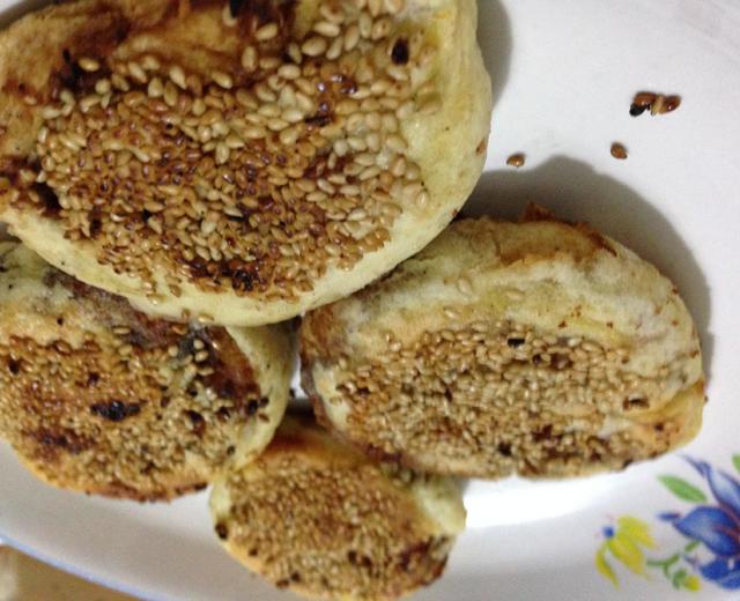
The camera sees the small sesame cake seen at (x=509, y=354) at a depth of 7.9 in.
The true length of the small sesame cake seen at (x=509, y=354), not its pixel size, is 2.8 in.
